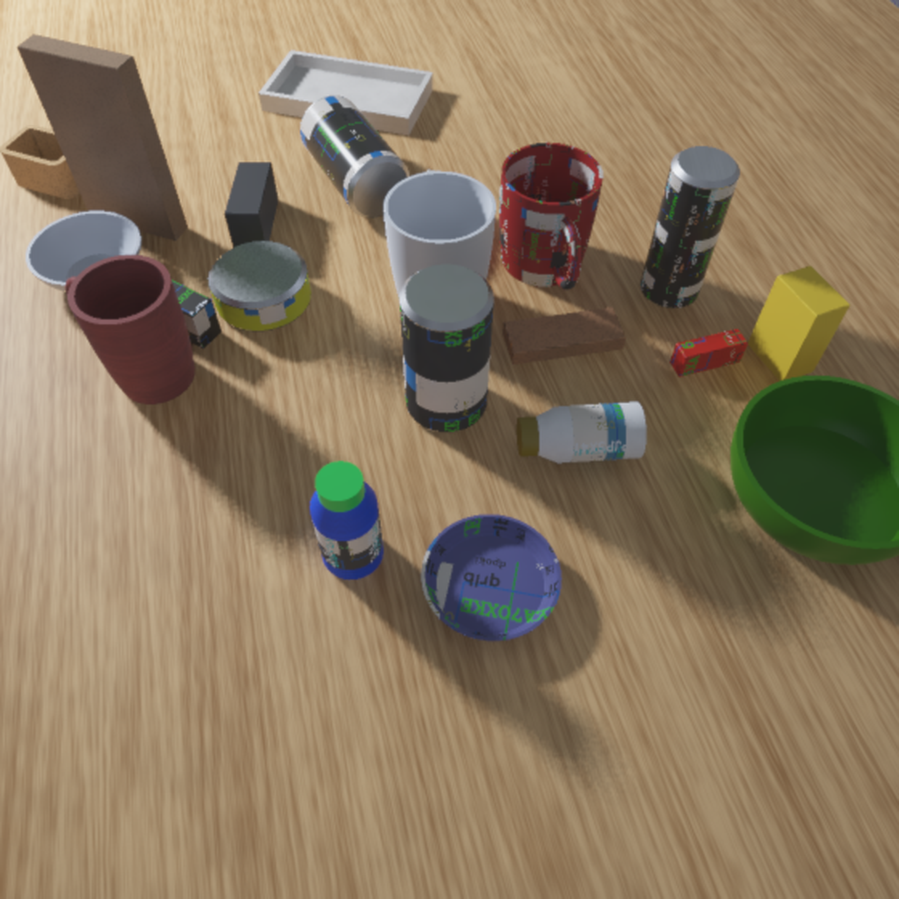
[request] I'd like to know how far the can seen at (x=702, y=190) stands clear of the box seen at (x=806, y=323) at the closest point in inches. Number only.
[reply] 2.4
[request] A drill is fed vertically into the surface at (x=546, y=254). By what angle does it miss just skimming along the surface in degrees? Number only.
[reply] 4
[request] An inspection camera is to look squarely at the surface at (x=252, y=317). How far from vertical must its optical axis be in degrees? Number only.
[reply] 89
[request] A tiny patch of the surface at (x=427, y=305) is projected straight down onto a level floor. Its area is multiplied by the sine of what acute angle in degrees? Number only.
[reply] 90
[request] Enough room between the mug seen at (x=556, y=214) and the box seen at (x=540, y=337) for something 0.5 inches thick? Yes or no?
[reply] Yes.
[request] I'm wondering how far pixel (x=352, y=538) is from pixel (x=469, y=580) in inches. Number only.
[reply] 3.7
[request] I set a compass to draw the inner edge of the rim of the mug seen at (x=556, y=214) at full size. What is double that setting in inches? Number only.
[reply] 3.2
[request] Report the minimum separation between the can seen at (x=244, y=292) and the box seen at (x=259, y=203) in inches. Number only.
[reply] 0.9
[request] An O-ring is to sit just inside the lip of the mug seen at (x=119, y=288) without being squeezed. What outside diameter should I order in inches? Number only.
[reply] 2.5
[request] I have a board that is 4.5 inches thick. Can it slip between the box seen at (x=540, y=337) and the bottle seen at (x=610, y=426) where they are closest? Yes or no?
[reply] No.
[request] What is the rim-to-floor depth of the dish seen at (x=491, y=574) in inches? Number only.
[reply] 0.5
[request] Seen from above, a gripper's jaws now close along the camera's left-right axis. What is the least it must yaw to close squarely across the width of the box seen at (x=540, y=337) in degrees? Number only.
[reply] 79
